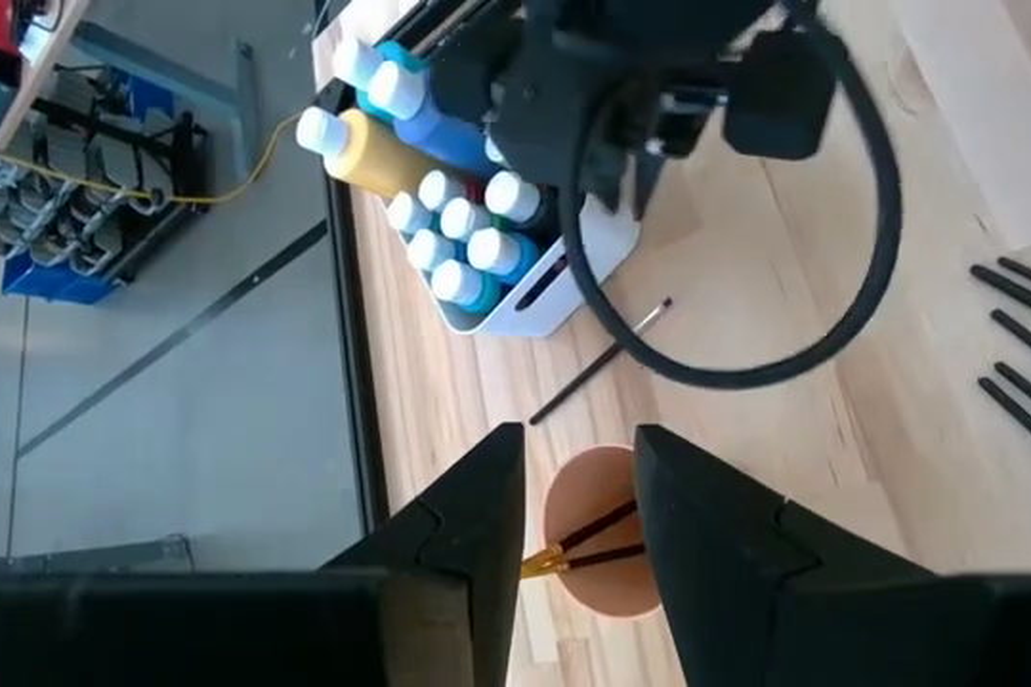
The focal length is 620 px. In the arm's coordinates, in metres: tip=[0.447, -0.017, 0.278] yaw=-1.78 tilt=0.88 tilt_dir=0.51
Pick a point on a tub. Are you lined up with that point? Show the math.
Tub: pixel (550, 287)
Where the gripper would land if lowered straight down: (887, 498)
Error right in the picture ~ -0.170 m
Error up in the picture ~ 0.139 m
Picture right, in the arm's axes = (cos(yaw), sin(yaw)) = (cos(-1.78), sin(-1.78)) = (-0.208, -0.978)
Picture up, in the arm's axes = (-sin(yaw), cos(yaw)) = (0.978, -0.208)
Move = error right * picture right + error up * picture up = -0.170 * (-0.208, -0.978) + 0.139 * (0.978, -0.208) = (0.171, 0.137) m
Target = tip + move = (0.447, -0.017) + (0.171, 0.137) = (0.618, 0.120) m
Distance to move = sqrt(0.171**2 + 0.137**2) = 0.219 m
Lined up (within 0.02 m)? 0.219 >= 0.02, so no
